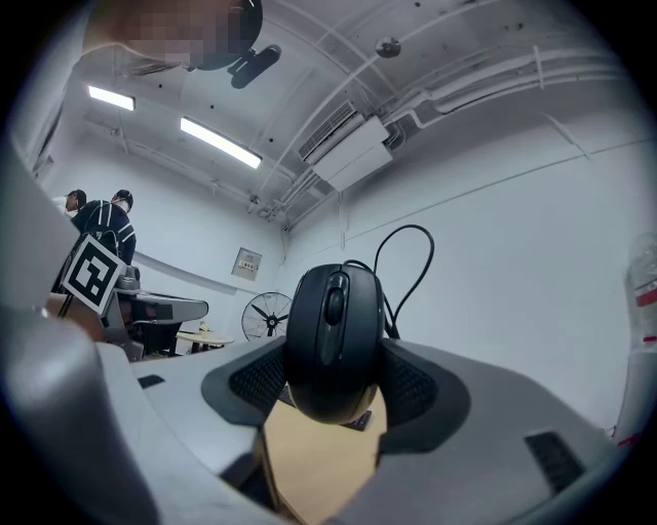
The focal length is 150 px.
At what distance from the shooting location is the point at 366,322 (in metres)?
0.092

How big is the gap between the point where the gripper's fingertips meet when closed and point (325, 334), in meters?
0.022

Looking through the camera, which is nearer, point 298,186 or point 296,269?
point 298,186

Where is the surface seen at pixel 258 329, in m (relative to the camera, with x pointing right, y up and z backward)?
(-0.933, -0.840, -1.766)

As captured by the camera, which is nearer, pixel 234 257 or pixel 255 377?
pixel 255 377

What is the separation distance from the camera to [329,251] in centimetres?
201.9

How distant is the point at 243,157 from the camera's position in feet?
4.994

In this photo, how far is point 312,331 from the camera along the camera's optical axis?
3.54 inches

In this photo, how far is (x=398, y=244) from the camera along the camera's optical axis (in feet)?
4.212

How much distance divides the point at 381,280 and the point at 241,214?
9.107ft

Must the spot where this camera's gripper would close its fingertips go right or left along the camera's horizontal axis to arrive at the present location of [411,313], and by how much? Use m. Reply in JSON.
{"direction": "right", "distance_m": 0.573}

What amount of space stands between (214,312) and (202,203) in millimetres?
1922

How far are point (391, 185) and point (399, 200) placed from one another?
29.2 cm

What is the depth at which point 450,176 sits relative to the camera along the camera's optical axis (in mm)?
1071

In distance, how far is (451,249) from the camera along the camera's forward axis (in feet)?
3.078

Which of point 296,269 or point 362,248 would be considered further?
point 296,269

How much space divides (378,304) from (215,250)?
2.999 meters

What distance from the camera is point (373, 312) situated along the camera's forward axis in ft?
0.313

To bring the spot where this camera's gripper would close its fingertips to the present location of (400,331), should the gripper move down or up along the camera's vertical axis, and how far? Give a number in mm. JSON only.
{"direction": "down", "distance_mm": 444}

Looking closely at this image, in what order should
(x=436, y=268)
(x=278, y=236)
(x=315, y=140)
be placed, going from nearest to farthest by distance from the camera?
1. (x=436, y=268)
2. (x=315, y=140)
3. (x=278, y=236)

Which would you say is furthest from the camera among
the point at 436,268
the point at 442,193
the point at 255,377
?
the point at 442,193

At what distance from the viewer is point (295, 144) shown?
1805 millimetres

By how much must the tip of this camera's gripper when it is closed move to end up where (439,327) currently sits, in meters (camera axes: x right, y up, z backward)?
(0.697, -0.360, -0.730)

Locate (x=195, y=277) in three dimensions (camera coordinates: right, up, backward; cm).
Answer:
(-226.6, -23.5, -208.5)

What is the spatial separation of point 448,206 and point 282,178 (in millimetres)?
2336

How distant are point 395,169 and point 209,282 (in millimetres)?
3232

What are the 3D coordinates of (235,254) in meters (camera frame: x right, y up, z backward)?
(-1.724, 0.151, -2.512)
